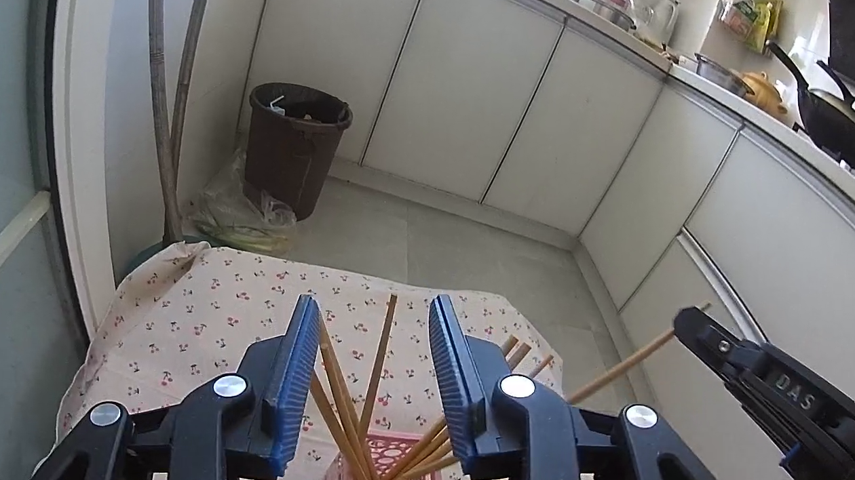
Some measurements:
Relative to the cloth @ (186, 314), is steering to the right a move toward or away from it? Away from
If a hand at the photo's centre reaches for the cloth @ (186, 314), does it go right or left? Left
